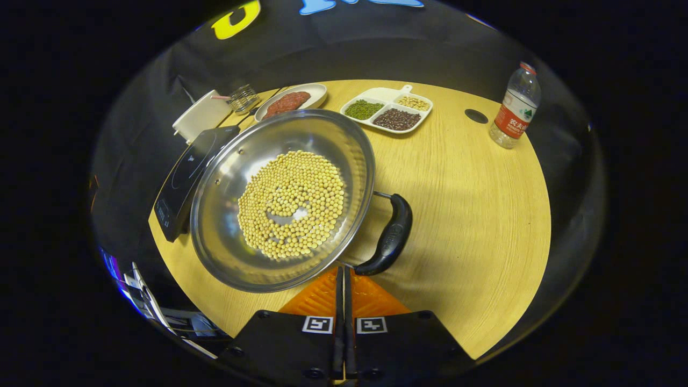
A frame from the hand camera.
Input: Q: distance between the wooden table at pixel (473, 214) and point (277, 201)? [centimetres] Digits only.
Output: 25.8
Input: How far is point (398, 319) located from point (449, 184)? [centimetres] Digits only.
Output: 19.1
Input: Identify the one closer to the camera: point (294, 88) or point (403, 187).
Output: point (403, 187)
